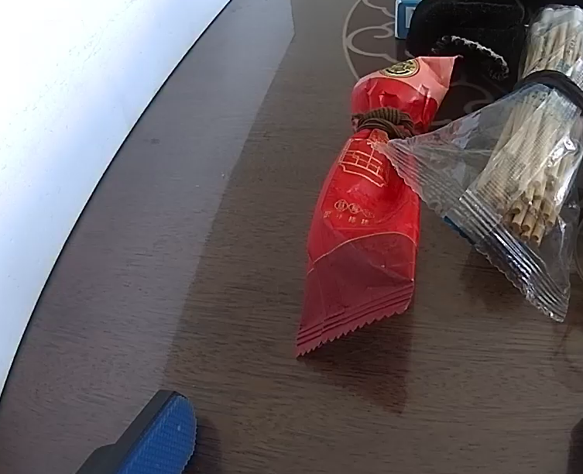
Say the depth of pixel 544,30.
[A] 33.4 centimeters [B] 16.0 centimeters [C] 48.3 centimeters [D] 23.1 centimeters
[B]
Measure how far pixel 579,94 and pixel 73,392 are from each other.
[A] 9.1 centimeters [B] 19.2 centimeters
[B]
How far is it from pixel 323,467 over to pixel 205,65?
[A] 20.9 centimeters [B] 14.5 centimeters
[A]
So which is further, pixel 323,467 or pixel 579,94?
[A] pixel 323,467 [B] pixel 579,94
[B]
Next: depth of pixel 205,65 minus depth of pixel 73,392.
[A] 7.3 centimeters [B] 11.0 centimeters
[B]
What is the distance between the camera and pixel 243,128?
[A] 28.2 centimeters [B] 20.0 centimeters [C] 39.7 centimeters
[B]
